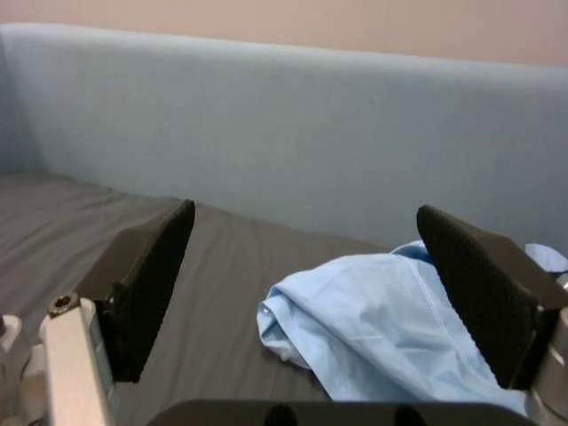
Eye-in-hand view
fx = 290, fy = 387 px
From the viewpoint of this photo, the shirt at [382, 328] is 37.2 cm away.
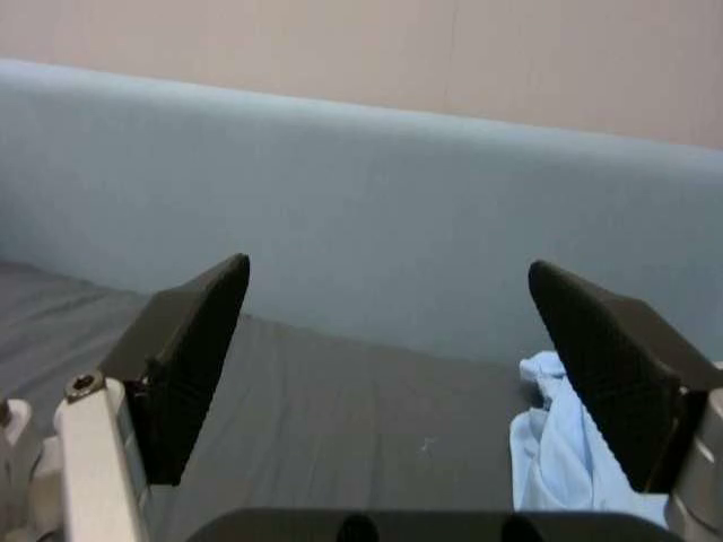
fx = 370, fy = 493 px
From the viewpoint of this photo, the point at [626, 72] is 76.9 cm away.
